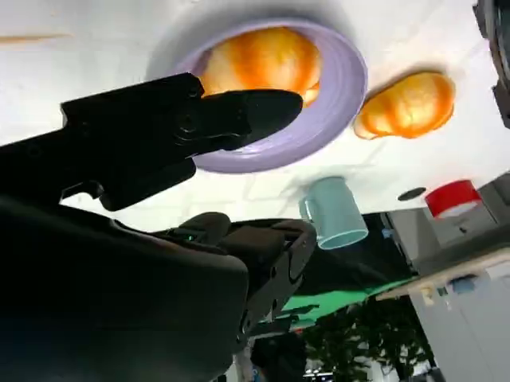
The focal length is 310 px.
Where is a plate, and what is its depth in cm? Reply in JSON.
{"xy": [335, 104], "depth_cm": 31.5}
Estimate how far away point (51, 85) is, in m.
0.242
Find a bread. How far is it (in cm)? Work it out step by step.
Pixel: (263, 60)
Opposite edges: (204, 55), (321, 70)
Size in the image = √((321 − 204)² + (70 − 55)²) = 118 px
Physical size ≈ 8.8 cm
Depth = focal length × physical size ÷ size in the image = 310 × 8.8 ÷ 118 = 23.1 cm
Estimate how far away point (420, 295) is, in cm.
233.3
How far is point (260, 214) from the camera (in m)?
0.576
